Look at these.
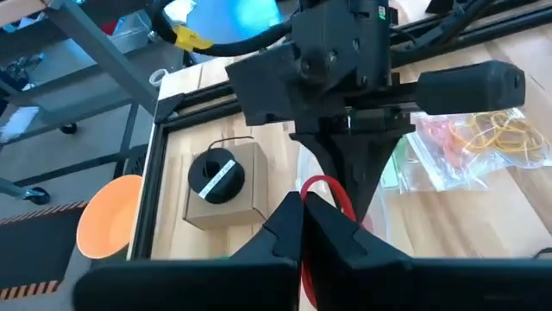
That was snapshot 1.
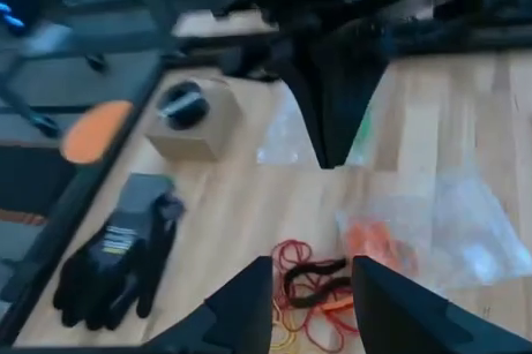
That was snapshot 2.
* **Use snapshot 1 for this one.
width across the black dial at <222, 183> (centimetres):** 7.2
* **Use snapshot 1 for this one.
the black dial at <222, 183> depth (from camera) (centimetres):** 34.5
